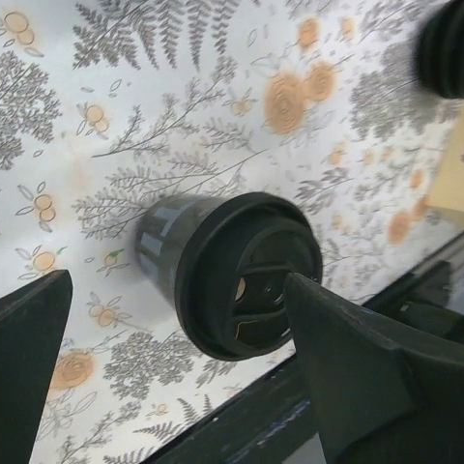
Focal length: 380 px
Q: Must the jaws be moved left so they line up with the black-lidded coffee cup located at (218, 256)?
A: no
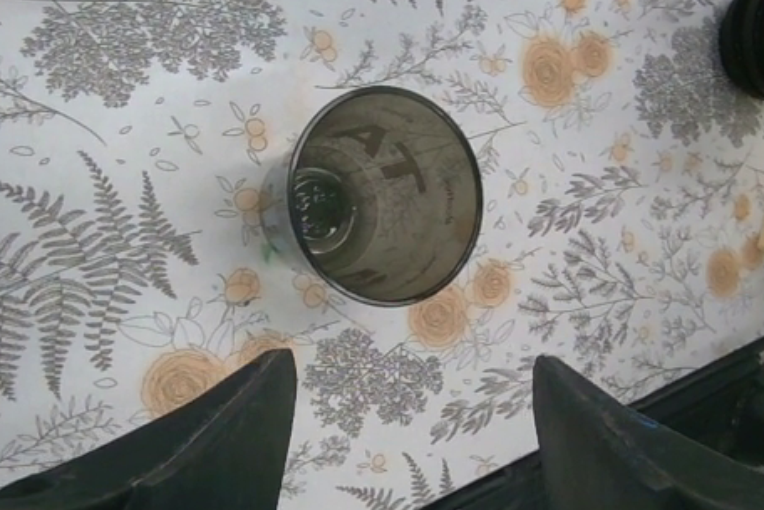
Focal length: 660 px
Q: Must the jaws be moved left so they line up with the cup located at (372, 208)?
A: yes
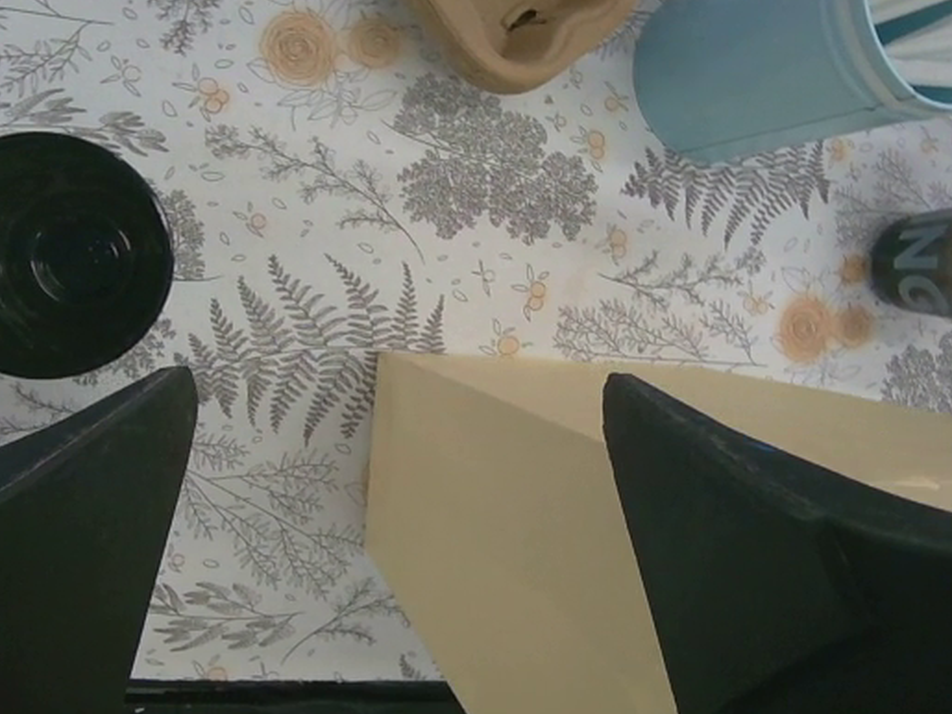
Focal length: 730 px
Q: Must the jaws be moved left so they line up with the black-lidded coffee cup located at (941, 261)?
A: no
